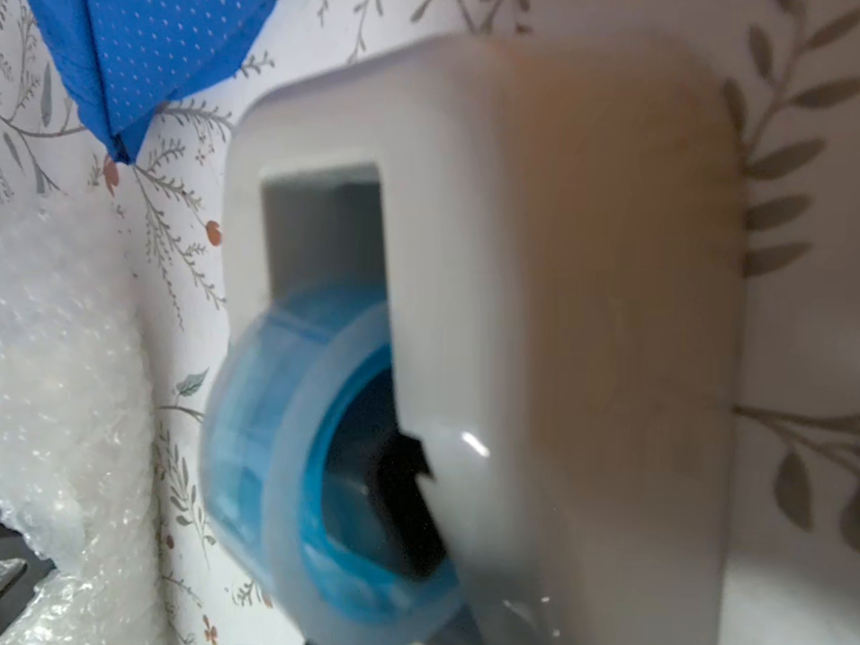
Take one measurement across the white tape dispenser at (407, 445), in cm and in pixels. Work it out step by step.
Actual span ~ 7.2 cm
Opposite edges: (204, 443), (731, 450)
Span in the image = sqrt((731 - 204)**2 + (450 - 443)**2) = 527 px
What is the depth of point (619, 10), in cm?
9.0
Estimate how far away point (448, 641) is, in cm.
9.3
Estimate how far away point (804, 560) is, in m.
0.083
